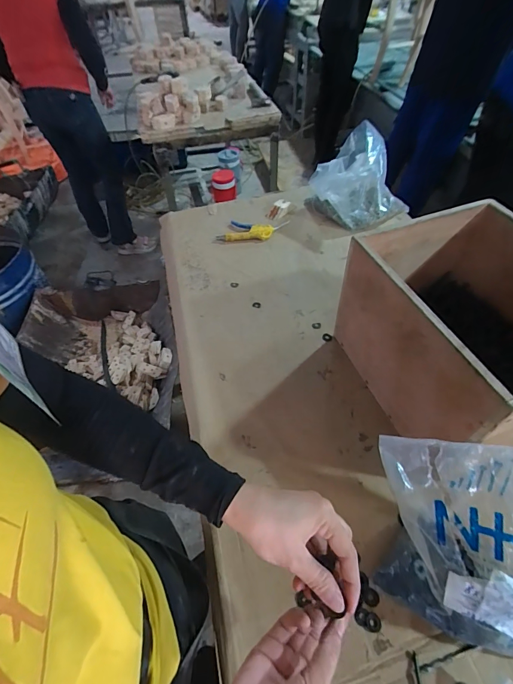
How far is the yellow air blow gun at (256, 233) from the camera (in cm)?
92.2
